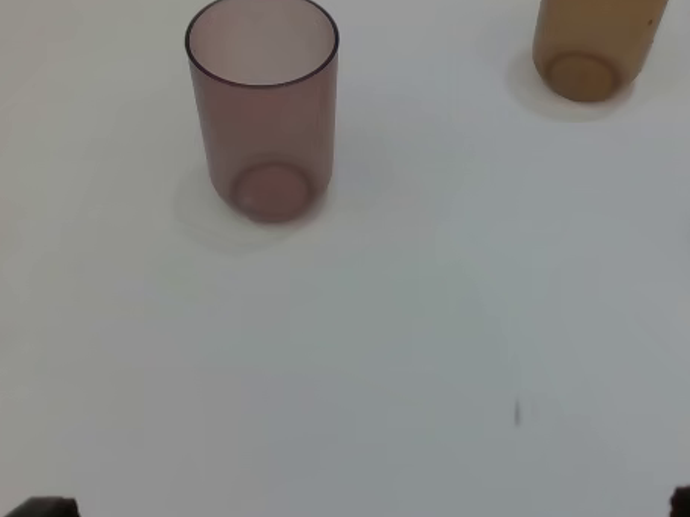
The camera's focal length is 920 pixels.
- measured depth of the surface at (566, 449): 36.9 cm
- straight-line distance the surface at (655, 43) to the surface at (478, 264): 20.9 cm
- measured depth of the surface at (655, 43): 54.8 cm
- the surface at (540, 482) range from camera: 35.8 cm
- viewer distance to the surface at (478, 264): 43.3 cm
- sensor-to-surface at (208, 119) distance: 39.6 cm
